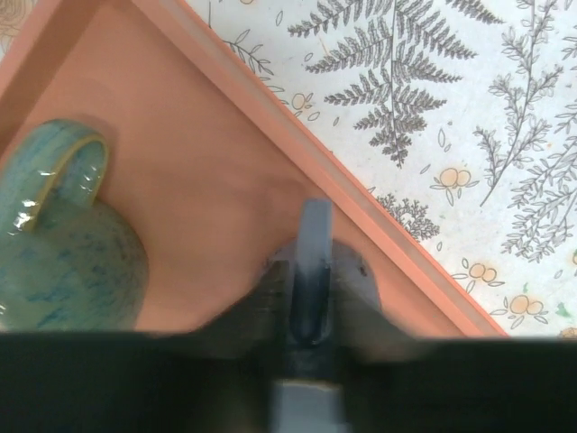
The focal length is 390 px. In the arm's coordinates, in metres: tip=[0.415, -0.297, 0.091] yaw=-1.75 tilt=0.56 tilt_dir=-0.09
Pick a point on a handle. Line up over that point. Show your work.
Handle: at (61, 153)
Going straight down, the gripper lands at: (306, 269)
Gap right in the image ≈ -0.097 m
Gap up in the image ≈ 0.042 m
Image right, in the arm's axes = (cos(yaw), sin(yaw)) = (cos(-1.75), sin(-1.75)) = (-0.178, -0.984)
Image up, in the arm's axes = (-sin(yaw), cos(yaw)) = (0.984, -0.178)
Move = gap right × image right + gap up × image up = -0.097 × (-0.178, -0.984) + 0.042 × (0.984, -0.178) = (0.059, 0.088) m
New position = tip + move = (0.415, -0.297) + (0.059, 0.088) = (0.474, -0.209) m
Length of the move = √(0.059² + 0.088²) = 0.106 m
Lined up before moving (within 0.02 m)? 0.106 ≥ 0.02, so no
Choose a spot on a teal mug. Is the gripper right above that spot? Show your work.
Teal mug: at (38, 263)
Going straight down, the gripper lands at: (306, 269)
Gap right in the image ≈ -0.098 m
Gap up in the image ≈ 0.005 m
Image right, in the arm's axes = (cos(yaw), sin(yaw)) = (cos(-1.75), sin(-1.75)) = (-0.178, -0.984)
Image up, in the arm's axes = (-sin(yaw), cos(yaw)) = (0.984, -0.178)
Move = gap right × image right + gap up × image up = -0.098 × (-0.178, -0.984) + 0.005 × (0.984, -0.178) = (0.022, 0.096) m
New position = tip + move = (0.415, -0.297) + (0.022, 0.096) = (0.437, -0.201) m
Length of the move = √(0.022² + 0.096²) = 0.098 m
Lined up (within 0.02 m)? 0.098 ≥ 0.02, so no
